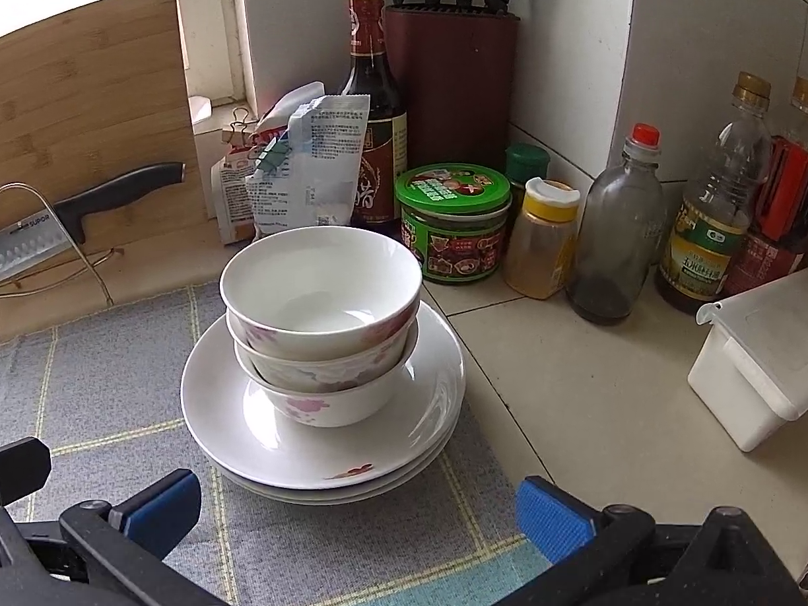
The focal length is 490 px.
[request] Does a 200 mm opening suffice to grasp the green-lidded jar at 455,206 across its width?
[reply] yes
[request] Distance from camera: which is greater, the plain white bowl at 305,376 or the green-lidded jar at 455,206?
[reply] the green-lidded jar
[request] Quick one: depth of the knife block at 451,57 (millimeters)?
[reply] 378 mm
